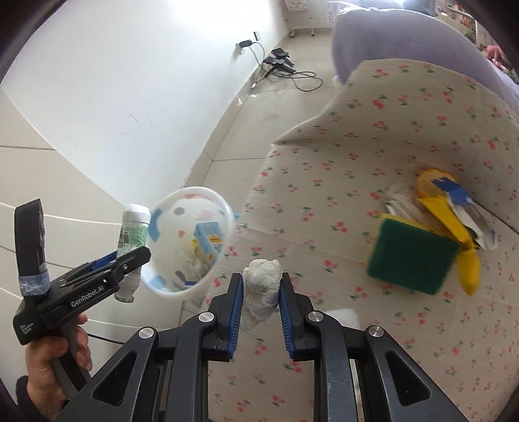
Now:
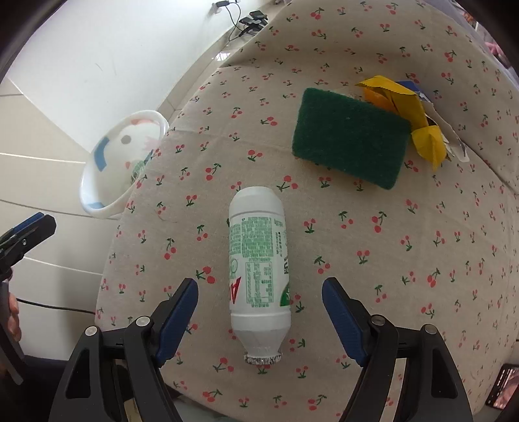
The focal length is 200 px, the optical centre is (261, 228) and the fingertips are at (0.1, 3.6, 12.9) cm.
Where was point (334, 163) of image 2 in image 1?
[398, 282]
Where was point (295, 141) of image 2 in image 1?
[370, 267]
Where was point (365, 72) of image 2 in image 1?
[418, 161]
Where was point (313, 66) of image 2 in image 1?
[369, 151]
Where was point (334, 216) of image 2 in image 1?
[391, 317]
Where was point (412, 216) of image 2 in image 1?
[448, 305]
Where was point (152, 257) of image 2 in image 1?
[244, 352]
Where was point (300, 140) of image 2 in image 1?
[376, 268]
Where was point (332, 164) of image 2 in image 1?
[397, 283]
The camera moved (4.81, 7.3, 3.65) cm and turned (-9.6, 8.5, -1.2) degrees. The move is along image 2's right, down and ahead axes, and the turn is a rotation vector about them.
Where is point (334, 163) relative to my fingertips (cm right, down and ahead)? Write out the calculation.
Match in image 1: (398, 282)
Lens distortion: too large to triangulate
Depth by eye ≈ 13.6 cm
Right of the camera ≈ 5.4 cm
Down from the camera ≈ -4.8 cm
Offset = (right, down, depth) - fingertips = (5.4, -4.8, 13.6) - (0.1, 3.6, 12.9) = (5.3, -8.4, 0.7) cm
Would the fingertips close on that exact spot? no
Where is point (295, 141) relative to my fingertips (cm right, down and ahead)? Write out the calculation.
Match in image 1: (370, 267)
Lens distortion: too large to triangulate
Depth by eye ≈ 14.2 cm
Right of the camera ≈ 2.6 cm
Down from the camera ≈ -6.7 cm
Offset = (right, down, depth) - fingertips = (2.6, -6.7, 14.2) - (0.1, 3.6, 12.9) = (2.5, -10.3, 1.3) cm
Would the fingertips close on that exact spot? no
